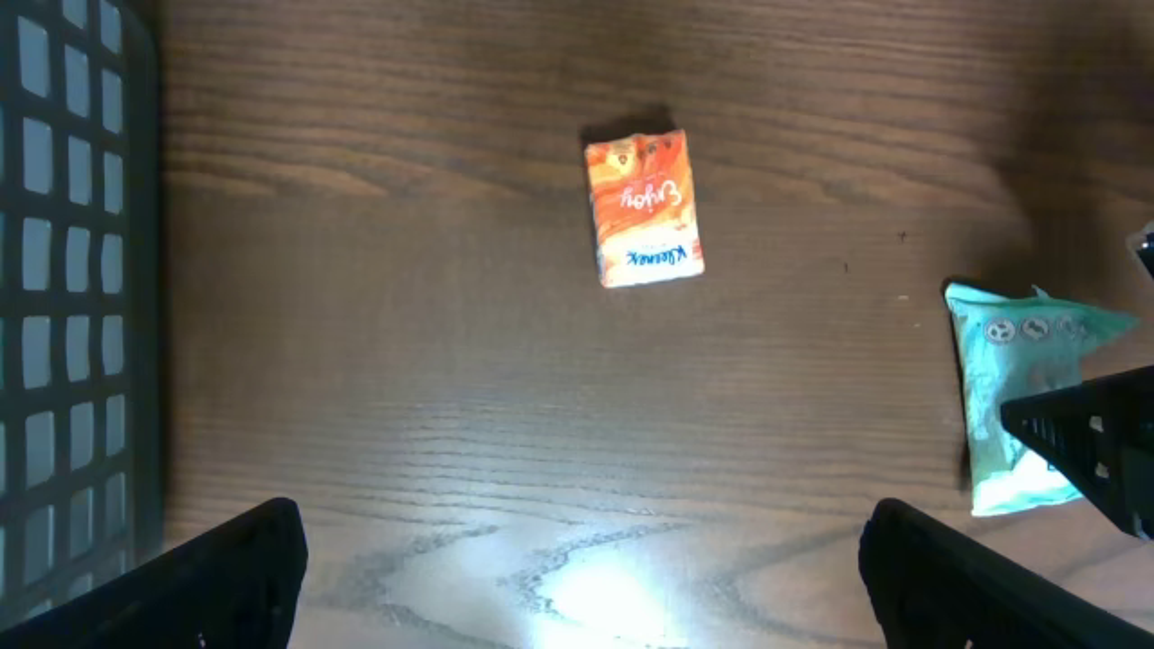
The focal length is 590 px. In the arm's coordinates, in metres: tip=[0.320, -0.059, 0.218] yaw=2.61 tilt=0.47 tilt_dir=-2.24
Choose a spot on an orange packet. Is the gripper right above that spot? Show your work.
Orange packet: pixel (639, 164)
Spot straight below the gripper: (551, 390)
Error right in the image: about 0.043 m
Error up in the image: about 0.117 m
Image right, in the arm's axes = (cos(yaw), sin(yaw)) = (cos(2.61), sin(2.61)) = (-0.862, 0.507)
Image up, in the arm's axes = (-sin(yaw), cos(yaw)) = (-0.507, -0.862)
Move = error right * image right + error up * image up = 0.043 * (-0.862, 0.507) + 0.117 * (-0.507, -0.862) = (-0.096, -0.079) m
Goal = tip + move = (0.320, -0.059) + (-0.096, -0.079) = (0.224, -0.138) m
Distance to move = sqrt((-0.096)^2 + (-0.079)^2) = 0.124 m
Lined up (within 0.02 m)? 0.124 >= 0.02, so no
